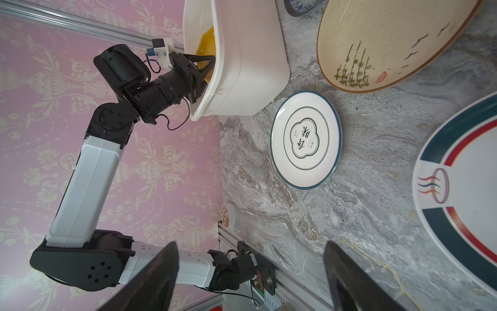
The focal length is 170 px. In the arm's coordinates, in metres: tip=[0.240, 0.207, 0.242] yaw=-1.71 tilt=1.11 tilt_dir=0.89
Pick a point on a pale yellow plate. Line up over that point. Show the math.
Pale yellow plate: at (380, 39)
Spot straight below the gripper: (411, 202)
Offset right in the image: about -0.032 m
Offset up in the image: about 0.197 m
Image right, in the arm's axes = (cos(yaw), sin(yaw)) = (cos(-1.71), sin(-1.71)) = (-0.139, -0.990)
Image up, in the arm's axes = (-sin(yaw), cos(yaw)) = (0.990, -0.139)
Move = offset right * image right + offset up * image up = -0.032 * (-0.139, -0.990) + 0.197 * (0.990, -0.139) = (0.199, 0.004) m
Target = tip + move = (0.240, 0.207) + (0.199, 0.004) = (0.439, 0.211) m
Distance to move = sqrt(0.199^2 + 0.004^2) = 0.199 m
Lined up already (within 0.02 m)? 0.199 >= 0.02, so no
